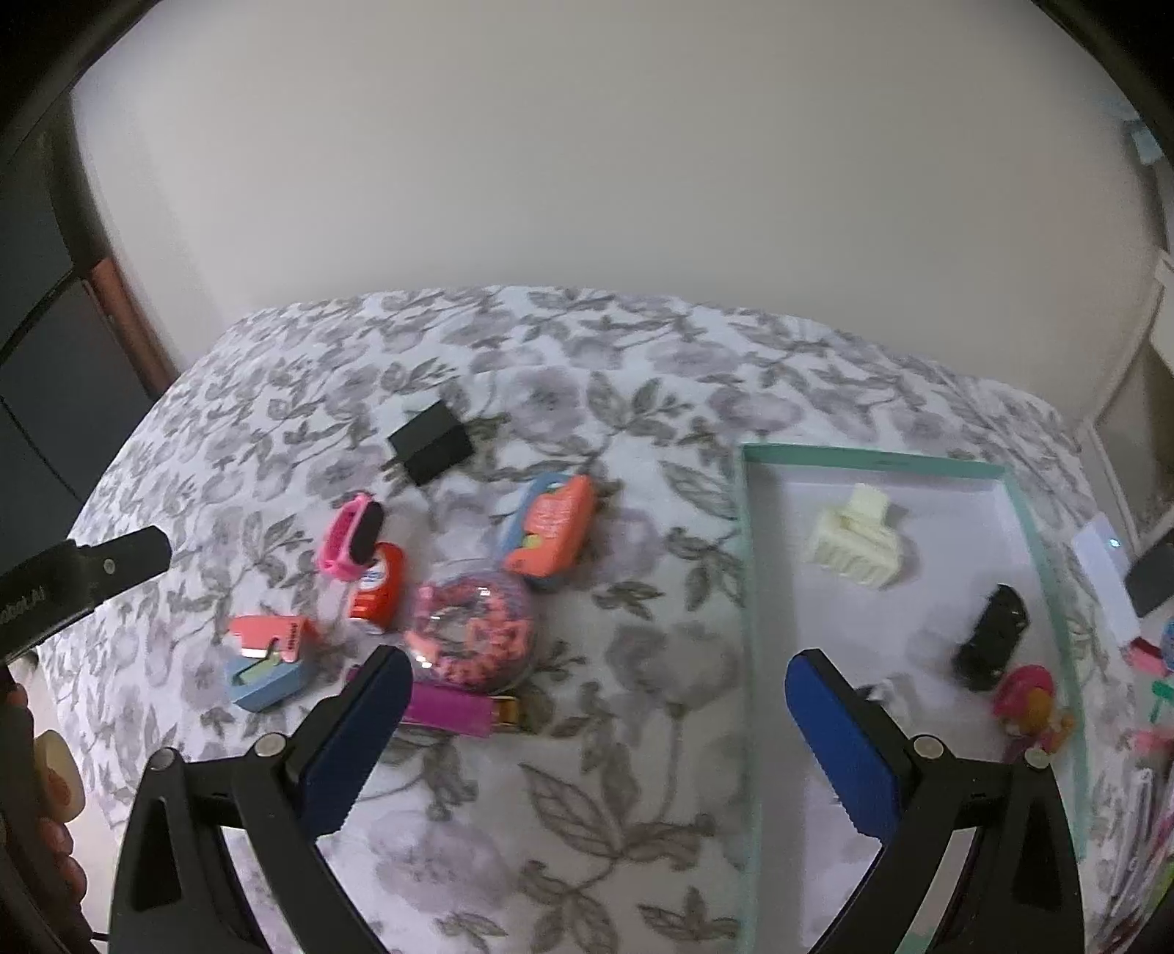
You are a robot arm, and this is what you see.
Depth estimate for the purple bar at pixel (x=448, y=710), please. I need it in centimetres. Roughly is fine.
Around 19 cm.
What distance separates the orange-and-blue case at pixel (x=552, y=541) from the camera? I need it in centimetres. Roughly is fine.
Around 25 cm.
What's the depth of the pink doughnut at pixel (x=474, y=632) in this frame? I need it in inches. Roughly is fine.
Around 9 in.
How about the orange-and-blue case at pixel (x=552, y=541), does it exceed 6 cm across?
No.
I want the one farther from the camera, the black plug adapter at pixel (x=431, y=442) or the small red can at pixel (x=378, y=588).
The black plug adapter.
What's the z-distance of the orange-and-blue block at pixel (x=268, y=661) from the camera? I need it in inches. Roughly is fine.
Around 8 in.
